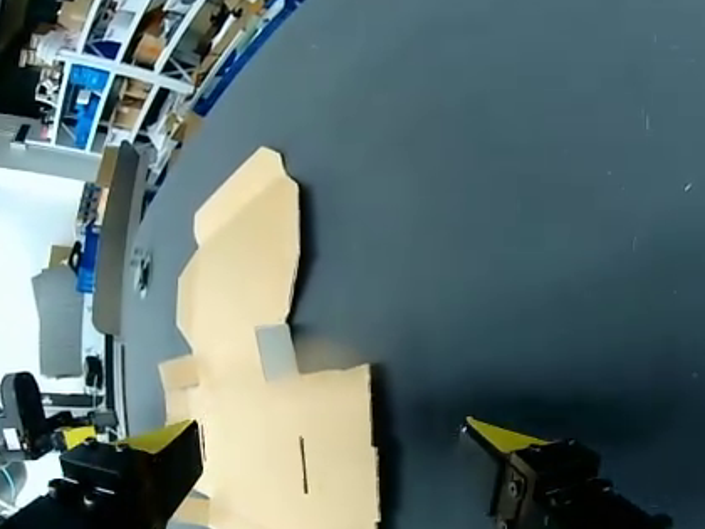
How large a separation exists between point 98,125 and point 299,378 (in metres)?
3.70

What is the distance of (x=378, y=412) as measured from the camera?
191mm

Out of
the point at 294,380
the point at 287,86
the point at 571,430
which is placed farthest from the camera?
the point at 287,86

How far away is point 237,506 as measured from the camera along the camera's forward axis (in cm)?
27.5

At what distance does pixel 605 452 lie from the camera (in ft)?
0.34

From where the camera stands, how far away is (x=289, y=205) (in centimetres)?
27.9

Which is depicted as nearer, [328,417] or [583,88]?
[583,88]

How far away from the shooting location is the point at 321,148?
0.28m

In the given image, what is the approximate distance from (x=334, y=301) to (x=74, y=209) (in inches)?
149.49

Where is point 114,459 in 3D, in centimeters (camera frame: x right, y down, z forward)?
(-5.7, 4.5, 6.1)

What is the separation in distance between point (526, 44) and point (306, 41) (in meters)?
0.26

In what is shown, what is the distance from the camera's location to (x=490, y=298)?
0.16 meters

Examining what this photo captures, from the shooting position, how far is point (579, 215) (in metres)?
0.13

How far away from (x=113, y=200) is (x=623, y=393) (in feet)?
7.73

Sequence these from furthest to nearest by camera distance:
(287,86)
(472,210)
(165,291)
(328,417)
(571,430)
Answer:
(165,291), (287,86), (328,417), (472,210), (571,430)

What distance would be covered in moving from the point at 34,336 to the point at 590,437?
11.929 feet

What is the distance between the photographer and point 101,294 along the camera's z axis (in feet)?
5.05

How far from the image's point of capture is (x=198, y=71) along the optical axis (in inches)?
91.42

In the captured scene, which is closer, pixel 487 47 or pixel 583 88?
pixel 583 88

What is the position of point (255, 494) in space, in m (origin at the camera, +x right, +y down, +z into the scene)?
(-0.085, 0.202, 0.257)

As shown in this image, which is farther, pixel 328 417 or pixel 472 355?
pixel 328 417

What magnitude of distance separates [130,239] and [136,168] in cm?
56.0

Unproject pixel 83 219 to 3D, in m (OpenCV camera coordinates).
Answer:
(-2.537, -0.515, 2.641)
